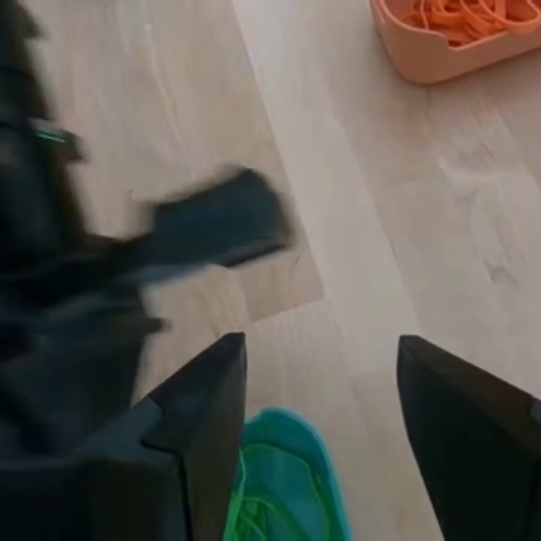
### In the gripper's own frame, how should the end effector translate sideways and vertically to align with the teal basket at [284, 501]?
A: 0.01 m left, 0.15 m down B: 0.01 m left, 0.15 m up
A

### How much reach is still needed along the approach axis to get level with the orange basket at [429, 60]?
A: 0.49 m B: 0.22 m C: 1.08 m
B

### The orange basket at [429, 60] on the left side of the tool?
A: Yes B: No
B

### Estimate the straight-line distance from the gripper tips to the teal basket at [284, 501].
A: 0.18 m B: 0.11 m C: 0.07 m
A

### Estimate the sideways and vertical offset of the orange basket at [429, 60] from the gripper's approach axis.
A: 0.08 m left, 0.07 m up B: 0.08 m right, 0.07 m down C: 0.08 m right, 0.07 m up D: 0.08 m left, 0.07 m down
C

